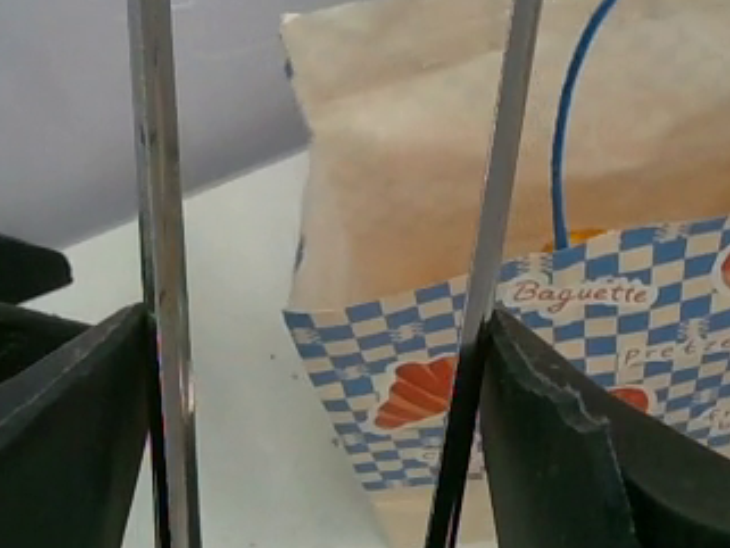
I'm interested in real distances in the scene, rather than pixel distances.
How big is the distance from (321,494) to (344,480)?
0.016 meters

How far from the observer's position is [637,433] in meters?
0.094

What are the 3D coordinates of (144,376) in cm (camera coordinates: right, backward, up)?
(-3.5, -14.3, -1.6)

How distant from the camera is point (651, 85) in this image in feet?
1.448

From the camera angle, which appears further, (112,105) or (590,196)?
(112,105)

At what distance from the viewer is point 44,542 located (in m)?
0.099

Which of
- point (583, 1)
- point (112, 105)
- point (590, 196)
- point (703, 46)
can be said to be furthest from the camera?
point (112, 105)

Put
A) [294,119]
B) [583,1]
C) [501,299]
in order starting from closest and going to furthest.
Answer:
[501,299]
[583,1]
[294,119]

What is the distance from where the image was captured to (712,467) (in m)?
0.085

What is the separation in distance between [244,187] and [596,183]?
316 millimetres

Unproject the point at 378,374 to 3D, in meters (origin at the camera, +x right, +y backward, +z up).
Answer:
(0.005, -0.331, -0.036)

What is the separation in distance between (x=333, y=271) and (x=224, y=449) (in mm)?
296

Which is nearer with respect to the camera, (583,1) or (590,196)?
(583,1)

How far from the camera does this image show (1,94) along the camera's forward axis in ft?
2.067

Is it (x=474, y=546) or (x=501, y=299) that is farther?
(x=474, y=546)

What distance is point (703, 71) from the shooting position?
0.439 m

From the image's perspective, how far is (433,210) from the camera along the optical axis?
17.84 inches

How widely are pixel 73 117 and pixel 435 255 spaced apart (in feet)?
1.104

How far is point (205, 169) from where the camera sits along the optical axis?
0.755 metres

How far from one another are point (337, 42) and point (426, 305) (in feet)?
0.481

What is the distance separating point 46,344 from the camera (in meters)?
0.293

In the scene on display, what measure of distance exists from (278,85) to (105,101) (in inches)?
5.47

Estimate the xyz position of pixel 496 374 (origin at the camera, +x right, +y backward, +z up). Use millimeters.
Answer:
(19, -131, -14)
